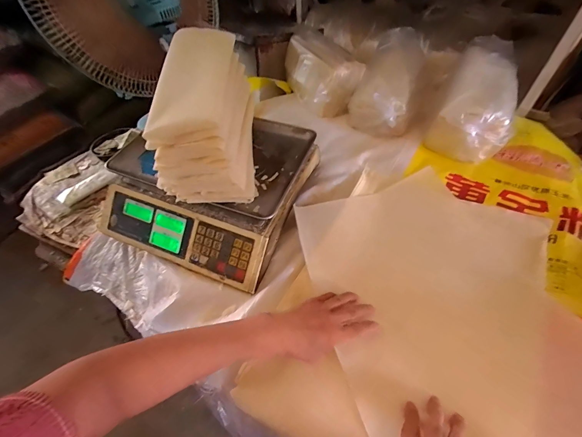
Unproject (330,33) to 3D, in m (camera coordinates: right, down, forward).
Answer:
(0.124, -0.575, 0.900)

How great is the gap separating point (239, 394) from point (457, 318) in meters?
0.34

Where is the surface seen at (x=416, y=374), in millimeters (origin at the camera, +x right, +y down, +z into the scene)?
(175, 218, 405)

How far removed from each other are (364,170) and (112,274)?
0.57 metres

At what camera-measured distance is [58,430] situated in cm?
23.1

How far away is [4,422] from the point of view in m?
0.21

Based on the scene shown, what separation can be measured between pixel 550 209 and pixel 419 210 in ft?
0.75

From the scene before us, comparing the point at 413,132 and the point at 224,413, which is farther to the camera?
the point at 413,132

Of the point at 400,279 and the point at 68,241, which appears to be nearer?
the point at 400,279

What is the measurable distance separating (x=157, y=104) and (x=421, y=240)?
49.2cm

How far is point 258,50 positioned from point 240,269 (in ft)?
2.10

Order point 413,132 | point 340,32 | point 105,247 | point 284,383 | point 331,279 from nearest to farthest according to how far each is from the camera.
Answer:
point 284,383, point 331,279, point 105,247, point 413,132, point 340,32

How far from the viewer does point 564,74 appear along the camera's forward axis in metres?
0.76

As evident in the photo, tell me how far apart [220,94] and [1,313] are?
131.0 centimetres

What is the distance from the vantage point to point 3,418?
215 mm

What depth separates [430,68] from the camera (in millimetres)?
751

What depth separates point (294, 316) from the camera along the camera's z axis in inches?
14.51

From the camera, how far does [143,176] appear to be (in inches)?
20.93

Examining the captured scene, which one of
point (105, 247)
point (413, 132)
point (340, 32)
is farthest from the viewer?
point (340, 32)

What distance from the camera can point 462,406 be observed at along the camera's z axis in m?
0.37

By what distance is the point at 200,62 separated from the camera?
0.43m

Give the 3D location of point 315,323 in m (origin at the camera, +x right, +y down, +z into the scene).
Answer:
(0.031, 0.134, 0.370)

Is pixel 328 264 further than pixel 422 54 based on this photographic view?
No
